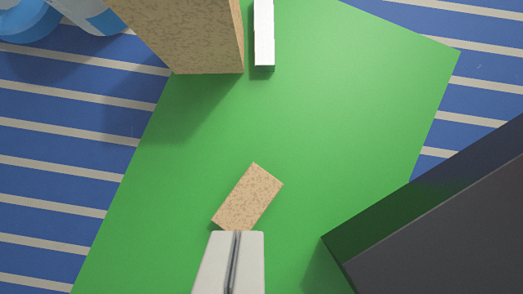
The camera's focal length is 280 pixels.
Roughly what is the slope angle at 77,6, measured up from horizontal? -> 90°
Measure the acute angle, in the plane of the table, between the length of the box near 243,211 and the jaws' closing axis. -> 54°
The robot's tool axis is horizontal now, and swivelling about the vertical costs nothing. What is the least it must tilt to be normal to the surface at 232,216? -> 90°
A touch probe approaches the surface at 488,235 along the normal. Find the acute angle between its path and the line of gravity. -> 0°
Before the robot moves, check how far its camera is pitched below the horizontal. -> 87°
